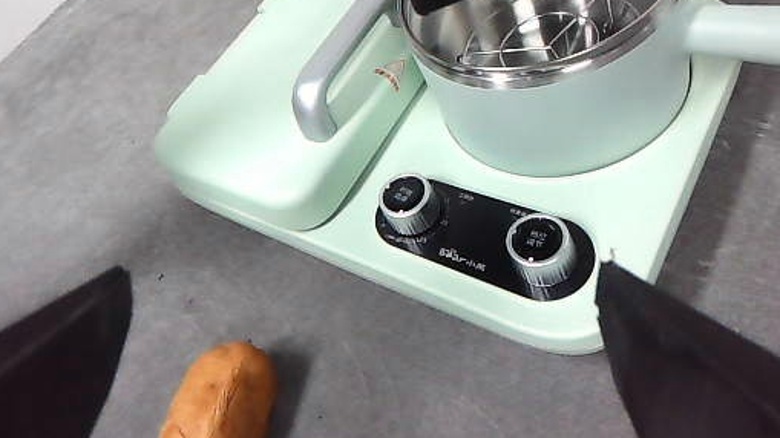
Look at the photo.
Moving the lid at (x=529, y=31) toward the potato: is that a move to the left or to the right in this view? Left
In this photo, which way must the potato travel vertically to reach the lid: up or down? Up
